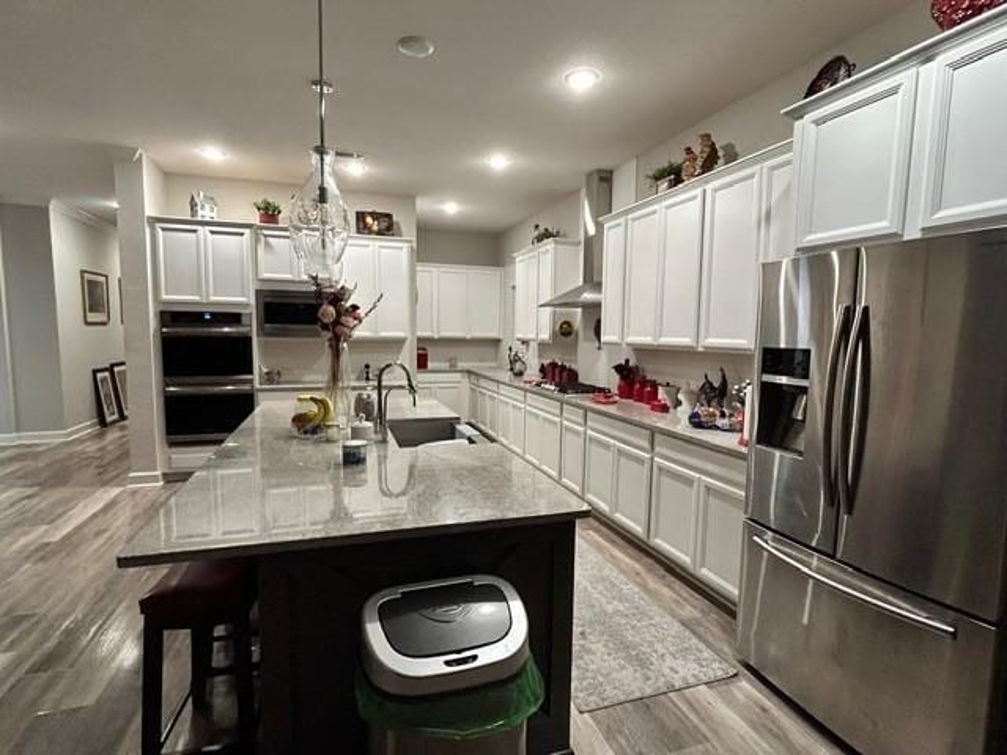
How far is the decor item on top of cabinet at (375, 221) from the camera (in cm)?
541.0
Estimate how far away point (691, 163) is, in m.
3.38
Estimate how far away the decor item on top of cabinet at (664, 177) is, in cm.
357.8
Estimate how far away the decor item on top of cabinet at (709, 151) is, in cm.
327.0
